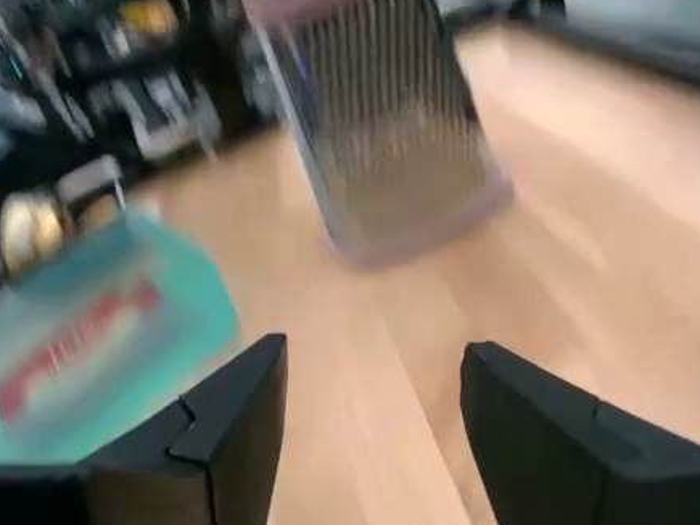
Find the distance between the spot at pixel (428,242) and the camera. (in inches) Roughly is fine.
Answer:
15 in
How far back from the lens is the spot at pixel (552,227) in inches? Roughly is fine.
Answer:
14 in
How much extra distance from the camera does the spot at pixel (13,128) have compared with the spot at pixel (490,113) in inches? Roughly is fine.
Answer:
5 in
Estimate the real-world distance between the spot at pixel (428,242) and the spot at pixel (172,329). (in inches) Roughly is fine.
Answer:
9 in
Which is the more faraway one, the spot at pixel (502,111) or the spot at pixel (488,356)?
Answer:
The spot at pixel (502,111)
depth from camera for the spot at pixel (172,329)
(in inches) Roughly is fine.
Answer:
17 in
